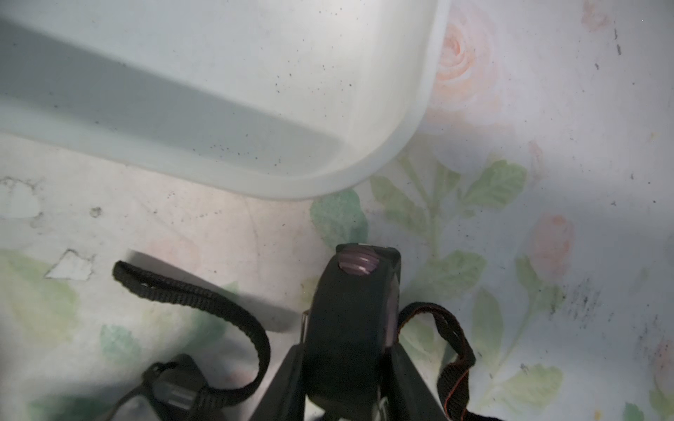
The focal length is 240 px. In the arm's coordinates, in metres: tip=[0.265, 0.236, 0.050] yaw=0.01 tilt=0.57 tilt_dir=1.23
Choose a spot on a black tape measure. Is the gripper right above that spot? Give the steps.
Black tape measure: at (352, 302)
Spot straight below the gripper: (341, 353)
Offset right in the image ≈ 0.000 m
Offset up in the image ≈ 0.022 m
Image right, in the arm's axes = (cos(yaw), sin(yaw)) = (cos(0.01), sin(0.01)) = (1.000, 0.010)
Image up, in the arm's axes = (-sin(yaw), cos(yaw)) = (-0.010, 1.000)
Move = offset right × image right + offset up × image up = 0.000 × (1.000, 0.010) + 0.022 × (-0.010, 1.000) = (0.000, 0.022) m
Target = tip + move = (0.265, 0.236) + (0.000, 0.022) = (0.265, 0.258) m
Distance to move = √(0.000² + 0.022²) = 0.022 m
Lined up (within 0.02 m)? 0.022 ≥ 0.02, so no
